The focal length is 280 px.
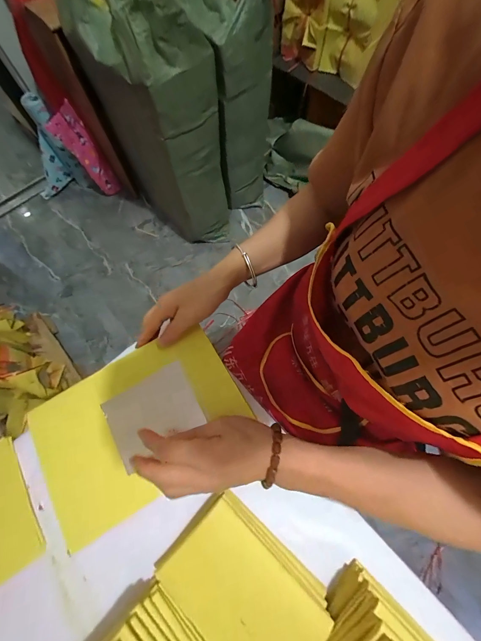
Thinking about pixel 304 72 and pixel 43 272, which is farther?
pixel 43 272

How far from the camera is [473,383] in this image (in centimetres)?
16.2

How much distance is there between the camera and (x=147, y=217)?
65.27 inches

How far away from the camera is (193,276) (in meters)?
1.57

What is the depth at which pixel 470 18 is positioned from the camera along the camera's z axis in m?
0.14

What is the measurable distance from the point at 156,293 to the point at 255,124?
3.105ft

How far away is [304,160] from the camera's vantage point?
5.136 feet

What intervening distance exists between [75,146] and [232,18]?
99.8cm

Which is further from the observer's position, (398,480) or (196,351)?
(196,351)

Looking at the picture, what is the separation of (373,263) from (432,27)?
0.425 feet

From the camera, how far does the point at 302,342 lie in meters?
0.47

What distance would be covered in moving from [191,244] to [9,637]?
58.50 inches

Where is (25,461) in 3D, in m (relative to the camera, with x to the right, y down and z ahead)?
(-0.309, 0.201, 0.399)

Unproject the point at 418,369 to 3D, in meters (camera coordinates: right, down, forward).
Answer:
(0.118, 0.033, 0.187)

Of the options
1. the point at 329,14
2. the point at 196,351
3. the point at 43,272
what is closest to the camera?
the point at 196,351

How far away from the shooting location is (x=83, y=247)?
167.3cm

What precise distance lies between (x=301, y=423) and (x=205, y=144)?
109.6 centimetres

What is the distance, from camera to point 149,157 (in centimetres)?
129.3

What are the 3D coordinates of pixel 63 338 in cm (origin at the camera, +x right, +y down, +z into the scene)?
(-90.3, 8.8, 140.9)

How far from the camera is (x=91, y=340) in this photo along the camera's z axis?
145.6 centimetres

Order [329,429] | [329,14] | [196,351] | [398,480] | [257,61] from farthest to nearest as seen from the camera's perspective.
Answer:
[329,14] > [257,61] > [329,429] > [196,351] > [398,480]

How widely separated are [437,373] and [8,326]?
1.34 metres

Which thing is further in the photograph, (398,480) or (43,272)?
(43,272)
